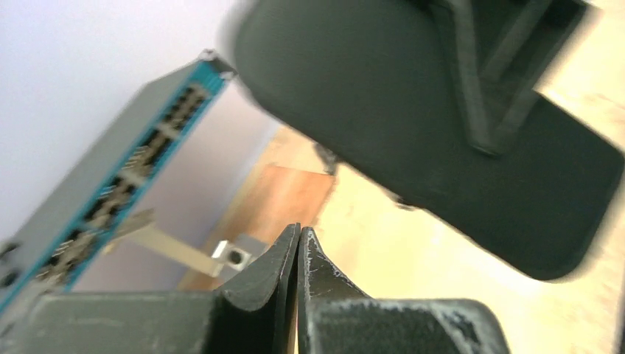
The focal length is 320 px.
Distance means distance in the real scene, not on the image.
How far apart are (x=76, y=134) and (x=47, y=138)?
0.132 feet

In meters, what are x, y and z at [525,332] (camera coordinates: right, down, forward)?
(0.218, 0.160, 0.328)

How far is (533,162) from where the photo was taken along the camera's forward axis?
16.1 cm

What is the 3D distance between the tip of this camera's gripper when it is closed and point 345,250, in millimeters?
377

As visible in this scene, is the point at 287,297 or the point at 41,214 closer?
the point at 287,297

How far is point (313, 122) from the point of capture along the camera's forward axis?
160 millimetres

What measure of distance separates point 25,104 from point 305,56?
585 millimetres

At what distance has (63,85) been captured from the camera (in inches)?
21.15

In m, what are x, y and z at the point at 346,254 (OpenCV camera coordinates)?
(0.046, 0.119, 0.507)

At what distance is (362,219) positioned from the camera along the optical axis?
0.528 metres

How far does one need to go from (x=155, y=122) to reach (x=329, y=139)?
283mm

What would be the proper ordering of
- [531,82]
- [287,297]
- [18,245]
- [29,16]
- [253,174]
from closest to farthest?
[287,297]
[531,82]
[18,245]
[29,16]
[253,174]

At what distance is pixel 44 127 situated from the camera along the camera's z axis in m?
0.526

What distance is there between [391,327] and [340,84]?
0.467ft

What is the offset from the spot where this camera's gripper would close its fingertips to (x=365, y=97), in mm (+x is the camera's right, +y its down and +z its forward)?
(32, -66, 12)

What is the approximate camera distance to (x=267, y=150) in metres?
0.816

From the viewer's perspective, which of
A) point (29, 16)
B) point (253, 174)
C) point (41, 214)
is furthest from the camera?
point (253, 174)

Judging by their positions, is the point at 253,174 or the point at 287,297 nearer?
the point at 287,297

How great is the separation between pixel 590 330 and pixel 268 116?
2.466ft

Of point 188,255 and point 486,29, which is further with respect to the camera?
point 188,255

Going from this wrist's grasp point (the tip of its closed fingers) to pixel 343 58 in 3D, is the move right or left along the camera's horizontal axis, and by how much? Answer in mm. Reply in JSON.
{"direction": "right", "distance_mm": 21}

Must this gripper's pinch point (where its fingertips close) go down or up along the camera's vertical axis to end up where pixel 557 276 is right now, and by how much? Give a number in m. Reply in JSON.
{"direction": "down", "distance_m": 0.025}

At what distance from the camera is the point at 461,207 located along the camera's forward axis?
0.160 meters

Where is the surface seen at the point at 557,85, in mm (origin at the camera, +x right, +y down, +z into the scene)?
(359, -142, 468)

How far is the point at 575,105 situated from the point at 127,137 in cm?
60.4

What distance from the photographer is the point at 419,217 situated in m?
0.473

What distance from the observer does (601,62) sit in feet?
1.479
